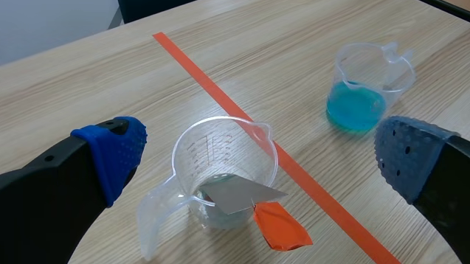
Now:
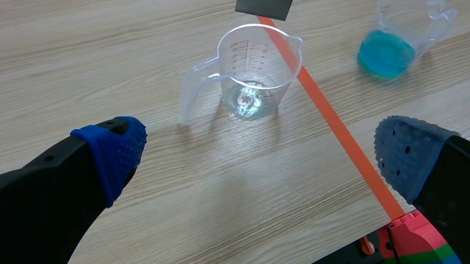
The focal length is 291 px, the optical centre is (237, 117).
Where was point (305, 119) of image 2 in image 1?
[293, 208]
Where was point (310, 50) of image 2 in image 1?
[276, 119]
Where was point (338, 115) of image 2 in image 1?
[327, 191]
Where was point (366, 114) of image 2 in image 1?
[357, 182]
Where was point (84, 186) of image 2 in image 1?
on the gripper
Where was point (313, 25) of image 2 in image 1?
[271, 89]
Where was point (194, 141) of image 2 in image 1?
out of view
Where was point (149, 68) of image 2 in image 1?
hidden
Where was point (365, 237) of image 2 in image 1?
out of view
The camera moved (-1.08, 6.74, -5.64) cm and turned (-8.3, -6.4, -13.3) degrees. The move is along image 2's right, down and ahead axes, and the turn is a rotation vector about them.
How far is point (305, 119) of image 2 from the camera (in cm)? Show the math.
Same point in image 1: (293, 208)
Lens distortion: small
Without the rotation = (293, 208) rotated by (8.3, 6.4, 13.3) degrees = (307, 179)
Shift in y = 179 − 119 = 60 px
Pixels from centre = 179 − 117 = 62 px
Depth = (focal length × move down − pixels from centre × move ahead) ÷ shift = (291 × 6.74 − 62 × (-5.64)) ÷ 60 = (1961.34 − (-349.68)) ÷ 60 = 2311.02 ÷ 60 = 38.5 cm
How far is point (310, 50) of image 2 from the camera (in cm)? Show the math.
Same point in image 1: (276, 119)
Lens distortion: small
Without the rotation = (276, 119) rotated by (8.3, 6.4, 13.3) degrees = (313, 90)
Shift in y = 90 − 50 = 40 px
Pixels from centre = 90 − 117 = -27 px
Depth = (focal length × move down − pixels from centre × move ahead) ÷ shift = (291 × 6.74 − (-27) × (-5.64)) ÷ 40 = (1961.34 − 152.28) ÷ 40 = 1809.06 ÷ 40 = 45.2 cm
